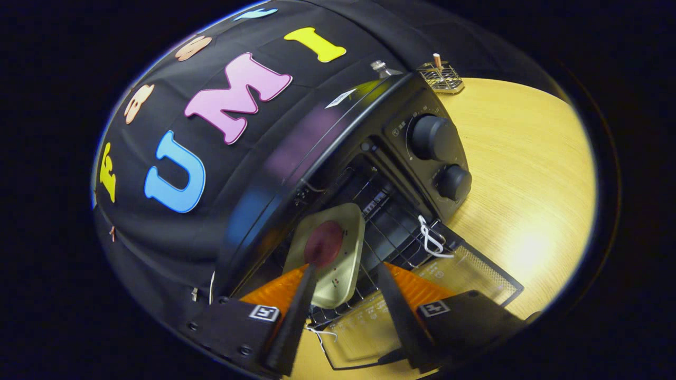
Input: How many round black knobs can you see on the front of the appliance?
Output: There are two round black knobs.
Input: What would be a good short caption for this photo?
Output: Gripper reaching into a toaster oven
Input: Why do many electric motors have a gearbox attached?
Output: A gearbox usually trades the motor's high speed for more turning force.
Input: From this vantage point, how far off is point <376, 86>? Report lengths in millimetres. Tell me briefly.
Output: Somewhere near 97mm.
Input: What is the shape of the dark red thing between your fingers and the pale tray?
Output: Round or oval
